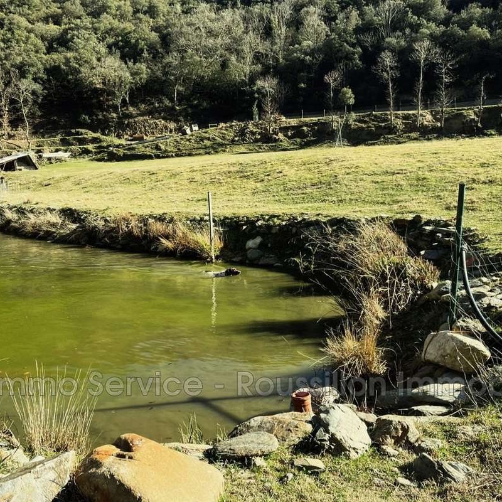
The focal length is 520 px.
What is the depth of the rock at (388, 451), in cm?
439.8
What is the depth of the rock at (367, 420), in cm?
514.5
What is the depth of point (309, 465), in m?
4.211
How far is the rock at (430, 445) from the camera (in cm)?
443.0
